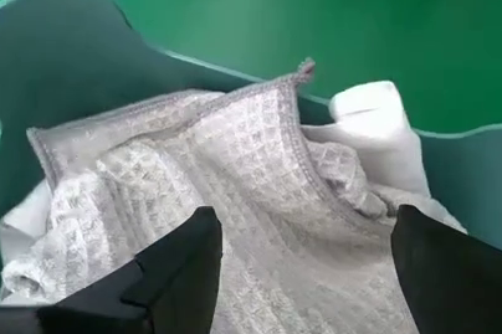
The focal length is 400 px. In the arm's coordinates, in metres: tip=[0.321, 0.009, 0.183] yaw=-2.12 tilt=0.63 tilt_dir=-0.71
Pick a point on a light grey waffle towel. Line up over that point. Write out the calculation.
Light grey waffle towel: at (239, 204)
Going straight down, the gripper lands at: (278, 242)
Gap right in the image ≈ -0.016 m
Gap up in the image ≈ 0.016 m
Image right, in the arm's axes = (cos(yaw), sin(yaw)) = (cos(-2.12), sin(-2.12)) = (-0.522, -0.853)
Image up, in the arm's axes = (-sin(yaw), cos(yaw)) = (0.853, -0.522)
Move = gap right * image right + gap up * image up = -0.016 * (-0.522, -0.853) + 0.016 * (0.853, -0.522) = (0.022, 0.005) m
Target = tip + move = (0.321, 0.009) + (0.022, 0.005) = (0.343, 0.014) m
Distance to move = sqrt(0.022^2 + 0.005^2) = 0.023 m
Lined up before the move (within 0.02 m)? 0.023 >= 0.02, so no
